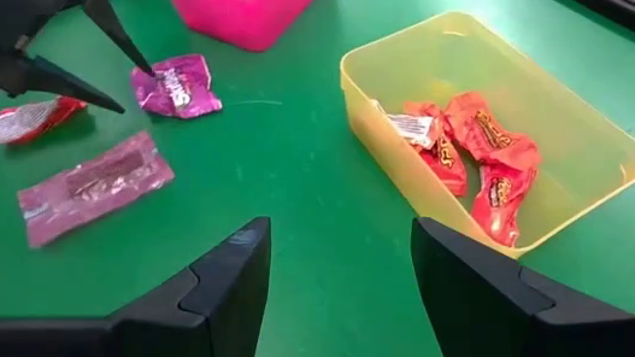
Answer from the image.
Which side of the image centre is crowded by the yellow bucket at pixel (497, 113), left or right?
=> Right
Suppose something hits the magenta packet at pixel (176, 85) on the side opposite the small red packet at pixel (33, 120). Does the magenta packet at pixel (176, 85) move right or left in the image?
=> Left
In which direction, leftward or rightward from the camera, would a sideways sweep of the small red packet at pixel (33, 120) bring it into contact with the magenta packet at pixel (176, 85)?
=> Rightward
